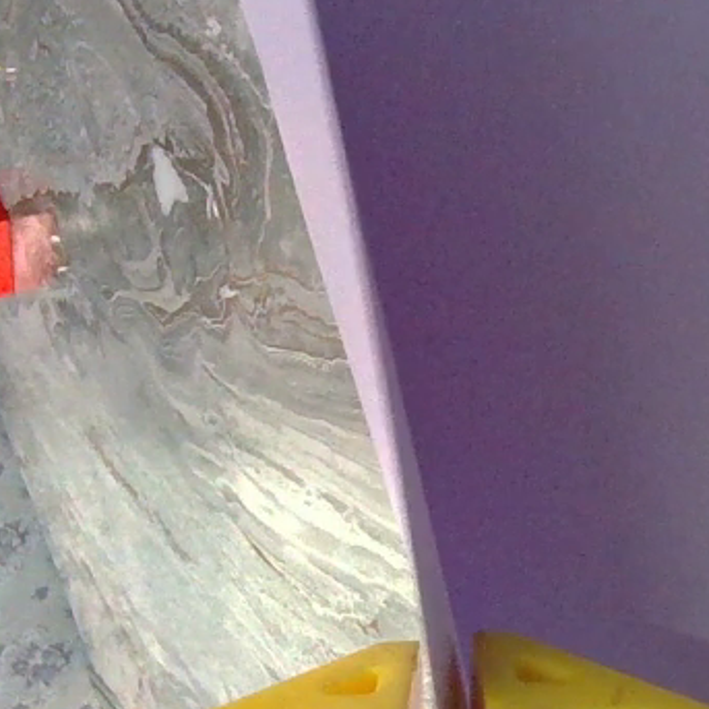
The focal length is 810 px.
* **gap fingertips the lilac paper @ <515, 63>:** 7.3 cm
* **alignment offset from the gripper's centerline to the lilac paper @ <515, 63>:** right by 0.8 cm; up by 6.4 cm
